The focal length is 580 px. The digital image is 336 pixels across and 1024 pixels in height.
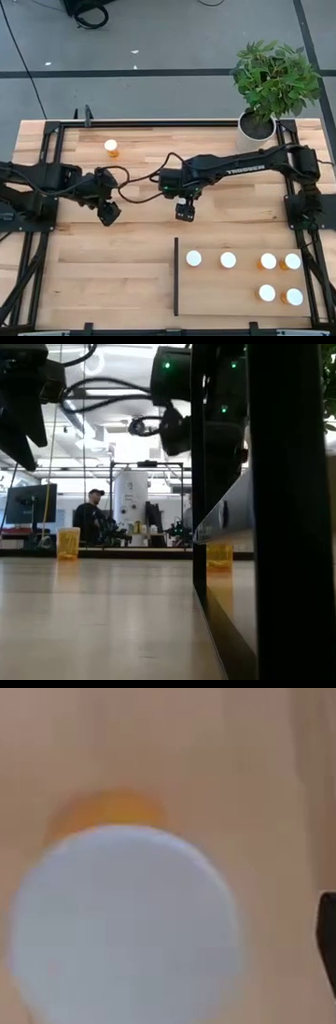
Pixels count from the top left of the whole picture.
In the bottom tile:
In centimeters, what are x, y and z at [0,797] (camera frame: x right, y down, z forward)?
(-4.9, -1.7, 16.6)

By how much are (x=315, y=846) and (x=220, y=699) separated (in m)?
0.053

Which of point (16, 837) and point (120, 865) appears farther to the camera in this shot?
point (16, 837)

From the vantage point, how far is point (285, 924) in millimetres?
188

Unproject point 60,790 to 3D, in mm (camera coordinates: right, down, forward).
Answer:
(-32, -19, 167)

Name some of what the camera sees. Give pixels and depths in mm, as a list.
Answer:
- orange-bodied bottle (124, 928): 110 mm

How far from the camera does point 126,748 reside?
0.547 ft

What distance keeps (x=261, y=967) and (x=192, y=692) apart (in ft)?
0.292

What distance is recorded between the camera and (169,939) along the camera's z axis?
112 millimetres

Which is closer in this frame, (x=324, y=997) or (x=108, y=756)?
(x=108, y=756)

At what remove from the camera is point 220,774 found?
0.173 m

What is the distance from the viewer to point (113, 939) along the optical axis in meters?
0.111

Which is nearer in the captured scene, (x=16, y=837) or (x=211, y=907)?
(x=211, y=907)

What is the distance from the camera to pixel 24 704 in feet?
0.523

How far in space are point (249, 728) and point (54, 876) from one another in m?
0.088

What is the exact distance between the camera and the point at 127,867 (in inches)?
4.18

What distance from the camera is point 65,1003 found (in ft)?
0.372
